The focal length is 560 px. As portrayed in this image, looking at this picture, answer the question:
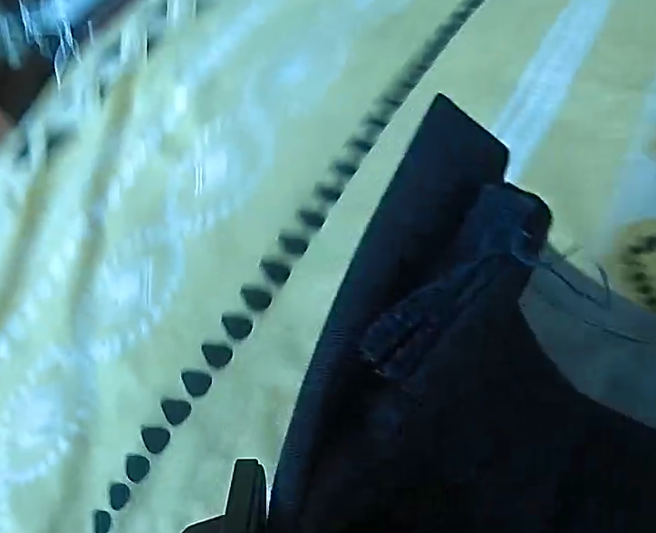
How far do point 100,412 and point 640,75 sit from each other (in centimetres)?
37.7

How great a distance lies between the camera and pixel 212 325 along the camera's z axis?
0.299 meters

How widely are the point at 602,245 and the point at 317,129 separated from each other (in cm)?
19.4

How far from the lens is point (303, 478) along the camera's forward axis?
9.5 centimetres

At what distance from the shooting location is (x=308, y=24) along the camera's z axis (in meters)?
0.437

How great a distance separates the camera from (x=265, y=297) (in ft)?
0.973

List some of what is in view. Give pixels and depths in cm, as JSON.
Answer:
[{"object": "bedspread", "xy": [159, 204], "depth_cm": 37.6}]

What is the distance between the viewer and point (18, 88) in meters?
1.141

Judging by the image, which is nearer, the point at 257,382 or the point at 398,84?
the point at 257,382

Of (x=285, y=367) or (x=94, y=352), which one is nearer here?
(x=285, y=367)

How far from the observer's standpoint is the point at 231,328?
294 millimetres

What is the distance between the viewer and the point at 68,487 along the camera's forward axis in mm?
276

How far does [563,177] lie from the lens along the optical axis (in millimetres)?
267

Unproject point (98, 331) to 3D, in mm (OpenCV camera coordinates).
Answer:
(-146, 39, 332)

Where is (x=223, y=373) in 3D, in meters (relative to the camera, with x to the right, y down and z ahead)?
(-0.054, 0.055, 0.280)

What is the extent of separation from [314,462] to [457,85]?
0.290 metres

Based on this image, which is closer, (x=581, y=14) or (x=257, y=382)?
(x=257, y=382)

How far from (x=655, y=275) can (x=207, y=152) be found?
29.7 cm
